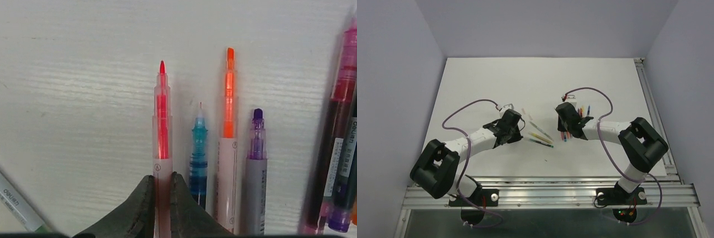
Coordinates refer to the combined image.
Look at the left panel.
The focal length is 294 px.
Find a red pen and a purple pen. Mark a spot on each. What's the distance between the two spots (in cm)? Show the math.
Red pen: pixel (162, 119), depth ≈ 14.9 cm
Purple pen: pixel (256, 170), depth ≈ 14.9 cm
Gap in the image plane ≈ 5.4 cm
Depth gap = 14.9 - 14.9 = 0.0 cm
Distance = sqrt(gap in the image plane^2 + depth gap^2) = sqrt(5.4^2 + 0.0^2) = 5.4 cm
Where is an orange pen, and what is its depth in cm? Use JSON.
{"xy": [228, 141], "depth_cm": 15.2}
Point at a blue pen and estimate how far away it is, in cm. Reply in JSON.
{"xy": [198, 160], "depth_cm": 15.5}
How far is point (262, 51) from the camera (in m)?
0.150
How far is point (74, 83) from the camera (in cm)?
16.4
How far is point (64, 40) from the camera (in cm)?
16.3
